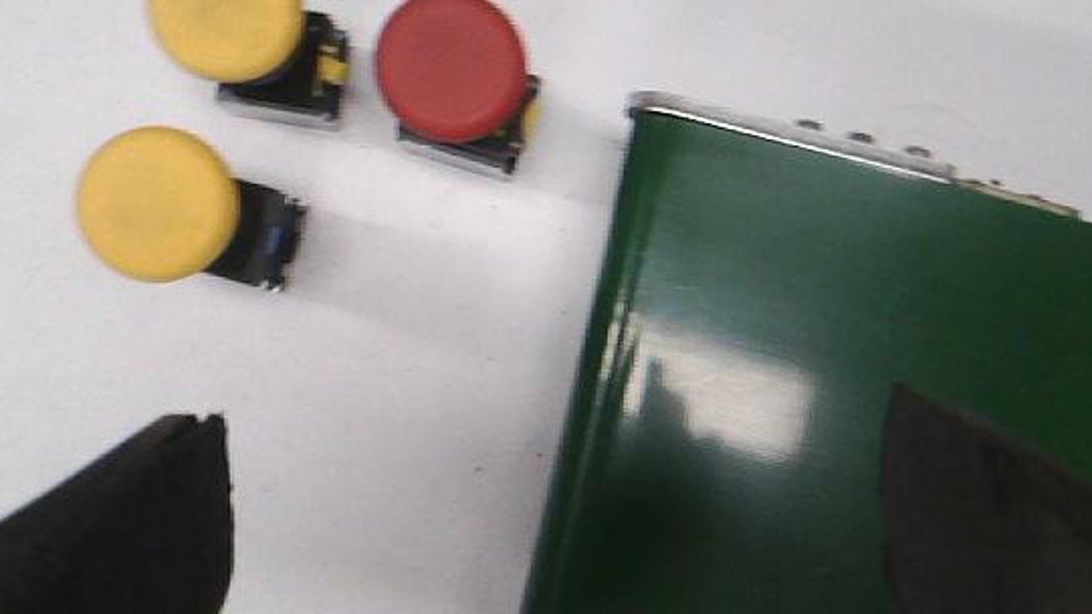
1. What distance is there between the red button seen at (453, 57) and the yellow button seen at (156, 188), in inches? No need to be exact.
3 inches
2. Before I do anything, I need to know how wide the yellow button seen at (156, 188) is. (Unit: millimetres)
38 millimetres
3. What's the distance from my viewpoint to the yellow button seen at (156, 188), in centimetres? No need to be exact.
24 centimetres
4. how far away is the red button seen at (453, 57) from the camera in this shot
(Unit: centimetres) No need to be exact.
25 centimetres
